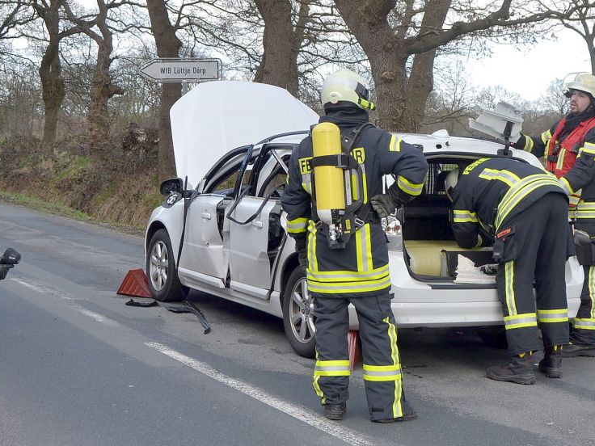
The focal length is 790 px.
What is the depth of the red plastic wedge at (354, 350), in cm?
579.7
